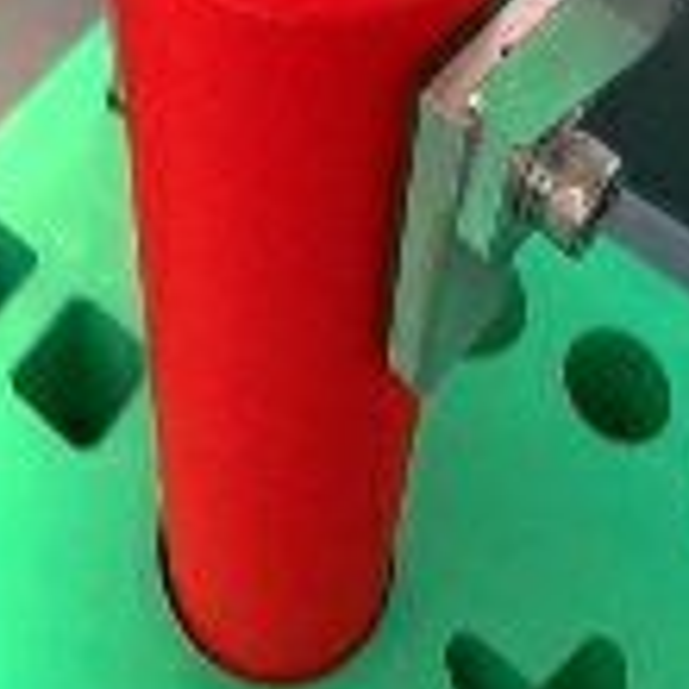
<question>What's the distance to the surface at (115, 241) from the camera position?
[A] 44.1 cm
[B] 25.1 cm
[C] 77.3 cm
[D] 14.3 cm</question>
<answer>[B]</answer>
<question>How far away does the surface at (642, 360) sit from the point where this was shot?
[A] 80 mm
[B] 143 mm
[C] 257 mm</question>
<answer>[C]</answer>
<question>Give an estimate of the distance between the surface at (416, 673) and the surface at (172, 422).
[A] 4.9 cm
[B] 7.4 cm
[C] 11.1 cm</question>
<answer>[B]</answer>
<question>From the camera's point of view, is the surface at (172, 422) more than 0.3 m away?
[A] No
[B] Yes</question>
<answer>[A]</answer>
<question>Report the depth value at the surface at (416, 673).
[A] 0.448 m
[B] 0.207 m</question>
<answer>[B]</answer>
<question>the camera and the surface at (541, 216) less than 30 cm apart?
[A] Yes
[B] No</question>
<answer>[A]</answer>
